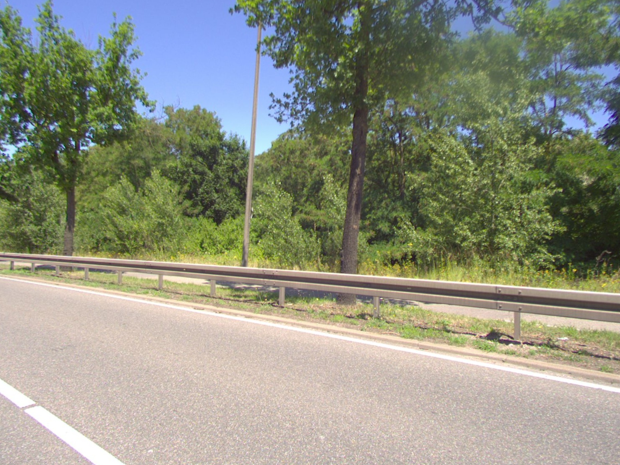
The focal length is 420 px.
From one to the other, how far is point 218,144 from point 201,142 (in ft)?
8.53

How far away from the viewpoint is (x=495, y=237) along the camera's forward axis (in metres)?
13.9

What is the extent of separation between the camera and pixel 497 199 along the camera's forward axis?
1439 cm

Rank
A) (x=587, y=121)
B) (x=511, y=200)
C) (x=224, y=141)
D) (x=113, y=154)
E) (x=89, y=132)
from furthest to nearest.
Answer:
(x=224, y=141), (x=113, y=154), (x=587, y=121), (x=89, y=132), (x=511, y=200)

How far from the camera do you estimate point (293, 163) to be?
26.5 m

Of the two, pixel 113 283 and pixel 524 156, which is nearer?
pixel 113 283

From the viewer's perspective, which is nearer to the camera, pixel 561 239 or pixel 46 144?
pixel 46 144

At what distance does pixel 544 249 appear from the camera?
44.5 ft

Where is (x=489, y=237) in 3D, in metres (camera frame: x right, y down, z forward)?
(5.77, 0.16, 13.98)

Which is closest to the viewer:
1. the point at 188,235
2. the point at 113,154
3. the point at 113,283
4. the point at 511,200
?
the point at 113,283

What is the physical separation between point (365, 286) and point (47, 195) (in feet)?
96.6

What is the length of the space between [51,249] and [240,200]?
14731mm

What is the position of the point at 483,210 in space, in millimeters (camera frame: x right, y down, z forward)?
(5642, -709, 14128)

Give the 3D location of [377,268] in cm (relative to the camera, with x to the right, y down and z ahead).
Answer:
(195, 103, 1248)

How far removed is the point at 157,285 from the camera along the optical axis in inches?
464

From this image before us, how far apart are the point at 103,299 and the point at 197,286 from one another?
2.55 metres

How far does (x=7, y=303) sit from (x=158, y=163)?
26.0 metres

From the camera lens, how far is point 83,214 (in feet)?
114

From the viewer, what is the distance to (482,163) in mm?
13758

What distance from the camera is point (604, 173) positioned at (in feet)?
45.4

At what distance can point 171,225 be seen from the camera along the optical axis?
22851 millimetres

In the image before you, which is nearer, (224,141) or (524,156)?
(524,156)

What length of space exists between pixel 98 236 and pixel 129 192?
5.82 meters
